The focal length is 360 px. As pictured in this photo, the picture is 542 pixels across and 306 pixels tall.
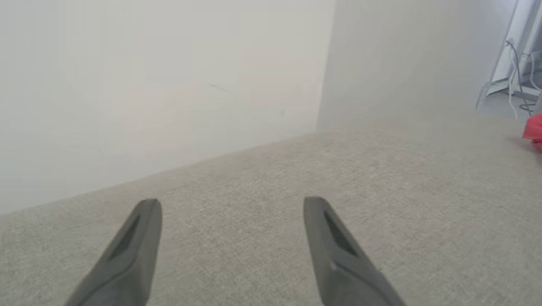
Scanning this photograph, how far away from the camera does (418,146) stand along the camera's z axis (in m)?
0.374

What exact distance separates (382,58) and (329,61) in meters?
0.197

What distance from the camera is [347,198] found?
0.900 feet

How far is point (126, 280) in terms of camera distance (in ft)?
0.245

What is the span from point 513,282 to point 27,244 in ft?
0.940

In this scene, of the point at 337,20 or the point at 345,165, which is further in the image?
the point at 337,20

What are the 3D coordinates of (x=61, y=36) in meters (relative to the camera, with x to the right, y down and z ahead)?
(-0.233, -0.131, 0.376)

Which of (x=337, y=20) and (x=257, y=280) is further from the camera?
(x=337, y=20)

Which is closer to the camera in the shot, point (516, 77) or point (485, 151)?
point (485, 151)

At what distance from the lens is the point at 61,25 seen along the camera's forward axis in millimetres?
372

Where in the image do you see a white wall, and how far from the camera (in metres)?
(28, 41), 0.355 metres

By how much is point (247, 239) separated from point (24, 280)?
12.5 cm

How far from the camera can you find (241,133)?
2.032 feet

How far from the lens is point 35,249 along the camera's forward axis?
0.668ft

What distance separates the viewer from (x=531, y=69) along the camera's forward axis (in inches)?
63.90

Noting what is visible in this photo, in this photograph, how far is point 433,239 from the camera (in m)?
0.237

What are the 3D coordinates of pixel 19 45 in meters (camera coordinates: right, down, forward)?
(-0.266, -0.114, 0.351)

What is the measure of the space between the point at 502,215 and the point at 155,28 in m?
0.414
